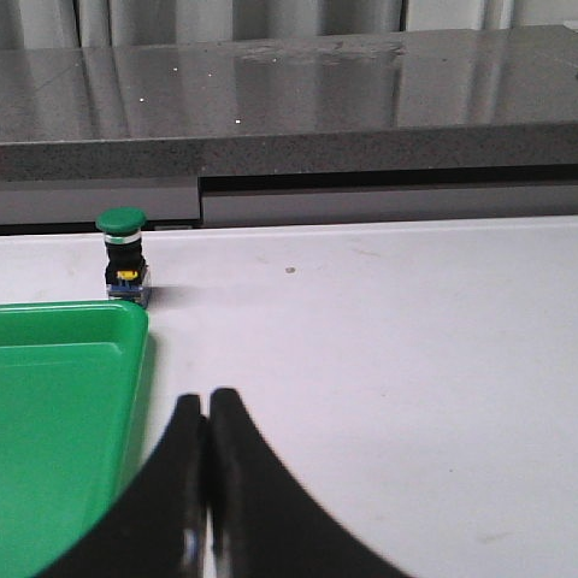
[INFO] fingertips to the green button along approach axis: 339 mm
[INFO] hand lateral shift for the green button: 64 mm to the left
